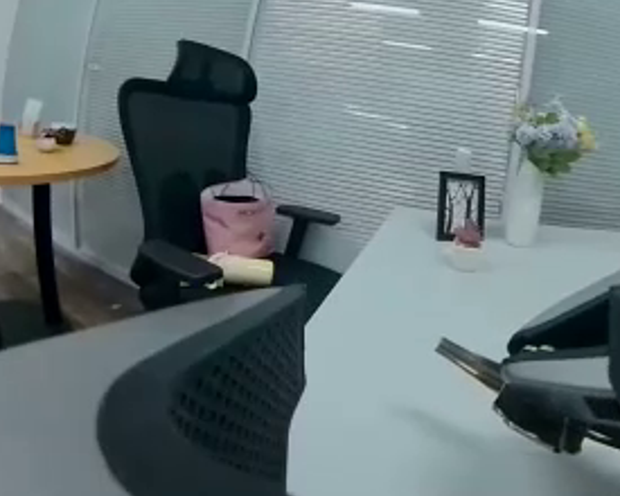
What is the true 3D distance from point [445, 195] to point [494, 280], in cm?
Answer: Approximately 24.4 cm.
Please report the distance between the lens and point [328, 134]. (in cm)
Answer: Approximately 120.7 cm.
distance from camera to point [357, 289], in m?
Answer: Approximately 0.507 m.
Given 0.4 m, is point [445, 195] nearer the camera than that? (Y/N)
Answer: N.
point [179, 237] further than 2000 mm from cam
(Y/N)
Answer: N.
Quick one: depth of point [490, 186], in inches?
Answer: Approximately 40.7 in.
